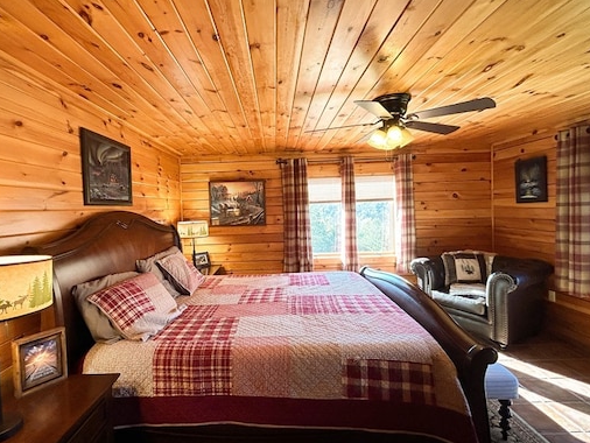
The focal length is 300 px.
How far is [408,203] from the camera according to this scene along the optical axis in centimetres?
461

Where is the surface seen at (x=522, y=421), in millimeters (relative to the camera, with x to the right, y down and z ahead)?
(1596, 1415, 2336)

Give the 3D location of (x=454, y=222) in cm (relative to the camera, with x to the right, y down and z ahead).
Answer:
(234, 1, 480)

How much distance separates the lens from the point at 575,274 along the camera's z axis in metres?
3.43

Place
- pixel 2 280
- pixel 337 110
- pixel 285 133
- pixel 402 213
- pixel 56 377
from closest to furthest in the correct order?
pixel 2 280, pixel 56 377, pixel 337 110, pixel 285 133, pixel 402 213

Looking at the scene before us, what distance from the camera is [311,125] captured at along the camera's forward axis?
323cm

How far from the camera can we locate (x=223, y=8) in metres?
1.25

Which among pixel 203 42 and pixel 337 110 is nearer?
pixel 203 42

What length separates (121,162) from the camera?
2710 mm

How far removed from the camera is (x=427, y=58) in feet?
6.15

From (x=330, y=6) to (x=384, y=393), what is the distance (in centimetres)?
182

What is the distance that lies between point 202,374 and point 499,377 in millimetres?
1799

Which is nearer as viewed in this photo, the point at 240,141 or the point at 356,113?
the point at 356,113

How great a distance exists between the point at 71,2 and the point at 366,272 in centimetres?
300

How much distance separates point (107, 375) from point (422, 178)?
15.0ft

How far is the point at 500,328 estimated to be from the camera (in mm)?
3426

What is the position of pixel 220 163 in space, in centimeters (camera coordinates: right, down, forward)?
(-115, -88, 455)

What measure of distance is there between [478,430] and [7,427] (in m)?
2.02

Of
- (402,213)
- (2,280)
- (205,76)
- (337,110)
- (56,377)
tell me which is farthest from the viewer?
(402,213)

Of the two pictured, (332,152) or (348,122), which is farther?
(332,152)

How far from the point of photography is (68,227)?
2.01 meters

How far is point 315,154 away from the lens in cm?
466

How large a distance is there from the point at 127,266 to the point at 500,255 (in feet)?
14.1
